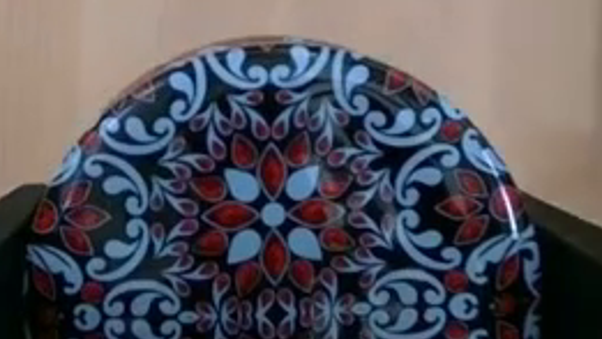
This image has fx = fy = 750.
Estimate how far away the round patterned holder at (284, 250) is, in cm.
8.5
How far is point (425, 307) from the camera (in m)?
0.082
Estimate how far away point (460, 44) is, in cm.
33.7
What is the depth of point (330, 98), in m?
0.082
